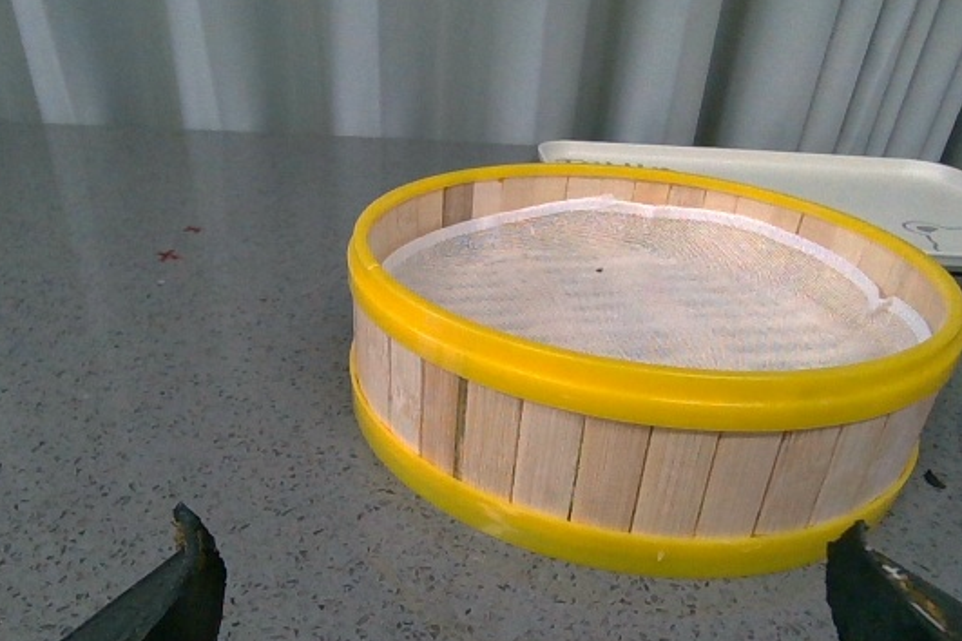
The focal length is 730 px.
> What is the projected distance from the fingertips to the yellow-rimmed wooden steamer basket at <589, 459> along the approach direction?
0.084 m
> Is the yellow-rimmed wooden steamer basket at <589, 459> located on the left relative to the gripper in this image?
no
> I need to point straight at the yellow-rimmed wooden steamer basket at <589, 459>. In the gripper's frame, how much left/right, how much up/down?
0.028 m right; 0.039 m down
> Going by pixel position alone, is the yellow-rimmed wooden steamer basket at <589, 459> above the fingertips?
yes
